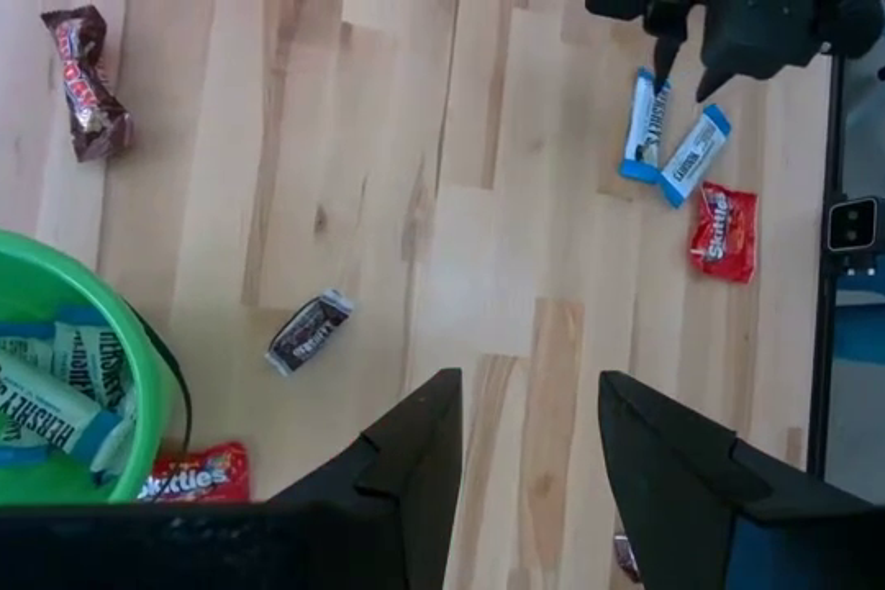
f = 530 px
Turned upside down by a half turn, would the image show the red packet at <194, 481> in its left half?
no
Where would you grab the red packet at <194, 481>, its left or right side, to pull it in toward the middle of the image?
right
